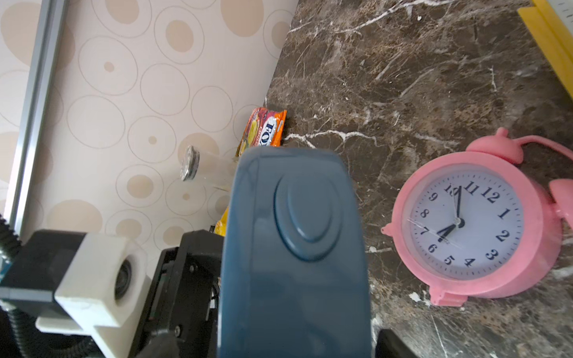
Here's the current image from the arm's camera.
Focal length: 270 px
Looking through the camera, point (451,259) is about 8.6 inches away.
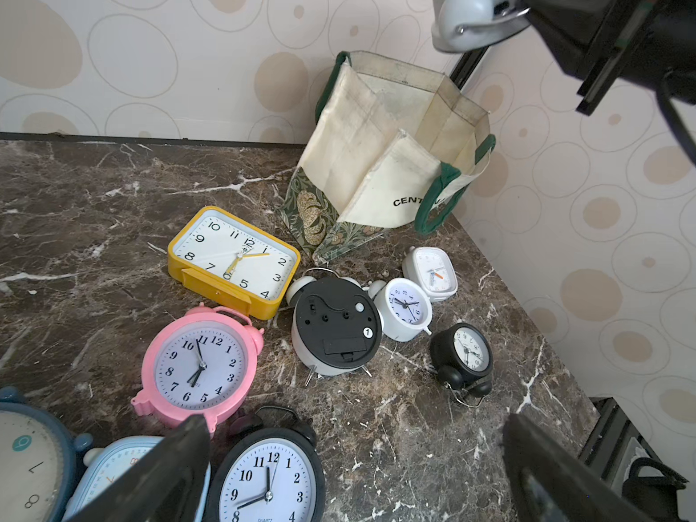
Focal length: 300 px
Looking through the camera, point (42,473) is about 9.1 inches away.
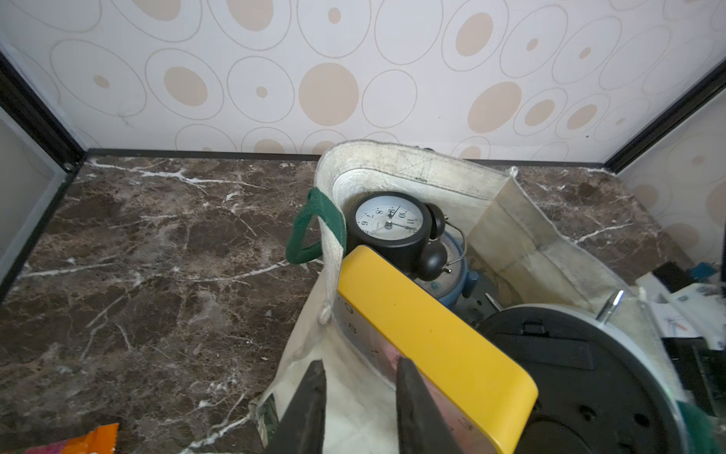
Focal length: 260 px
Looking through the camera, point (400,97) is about 18.8 inches away.
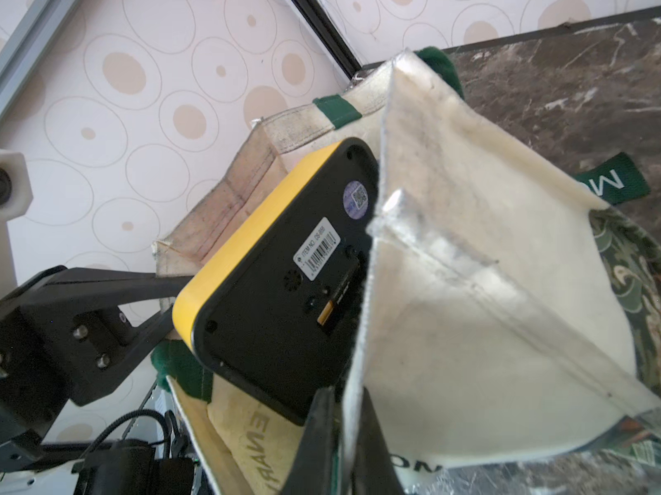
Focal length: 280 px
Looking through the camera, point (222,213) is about 8.5 inches away.
